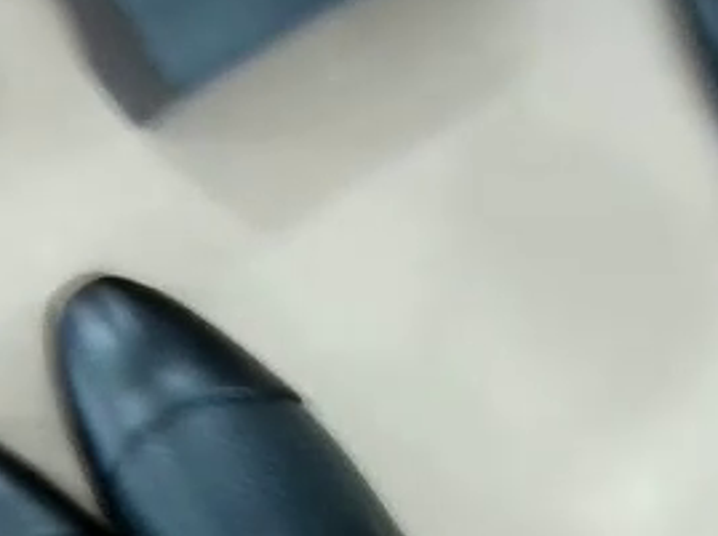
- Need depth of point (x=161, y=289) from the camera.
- 37.3 cm
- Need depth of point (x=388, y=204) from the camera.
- 40.4 cm
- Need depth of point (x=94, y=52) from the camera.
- 37.1 cm
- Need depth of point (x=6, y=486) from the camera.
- 30.4 cm
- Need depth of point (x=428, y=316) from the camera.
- 39.6 cm
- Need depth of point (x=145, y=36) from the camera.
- 32.6 cm
